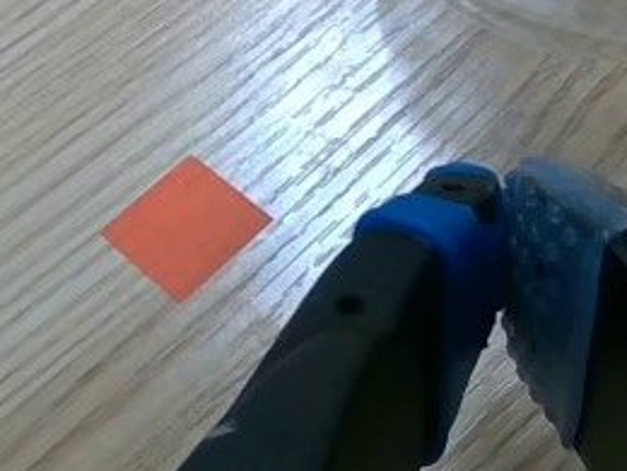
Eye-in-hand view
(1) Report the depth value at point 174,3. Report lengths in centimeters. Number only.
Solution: 17.6
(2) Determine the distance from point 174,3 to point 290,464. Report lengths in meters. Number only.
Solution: 0.124
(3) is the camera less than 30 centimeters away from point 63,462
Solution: Yes.
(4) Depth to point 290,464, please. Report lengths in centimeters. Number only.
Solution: 7.0
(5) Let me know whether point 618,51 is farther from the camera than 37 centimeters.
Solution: No.
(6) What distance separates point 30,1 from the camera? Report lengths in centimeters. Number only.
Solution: 18.1
